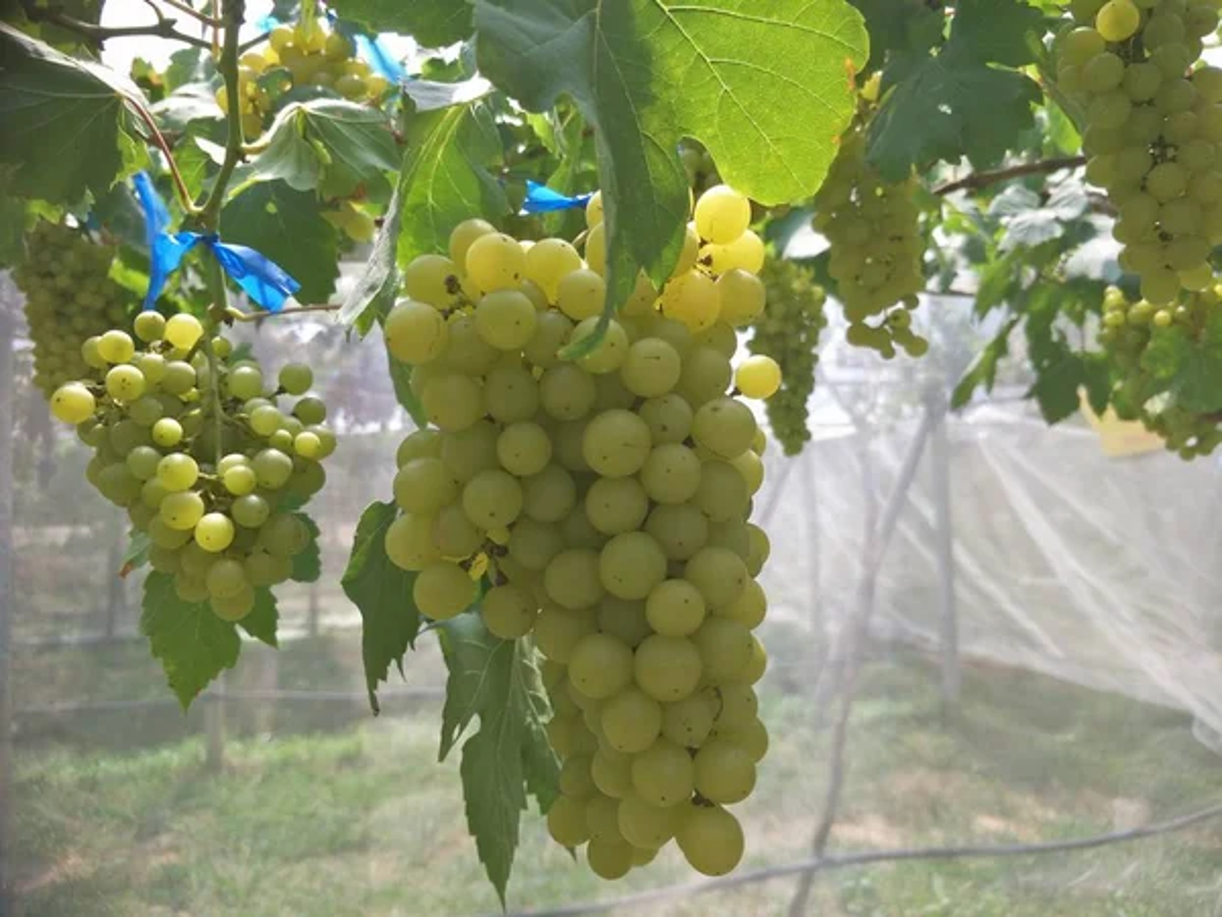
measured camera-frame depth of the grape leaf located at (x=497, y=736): 546 mm.
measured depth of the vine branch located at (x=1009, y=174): 861 mm.
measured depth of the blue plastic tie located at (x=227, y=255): 586 mm.
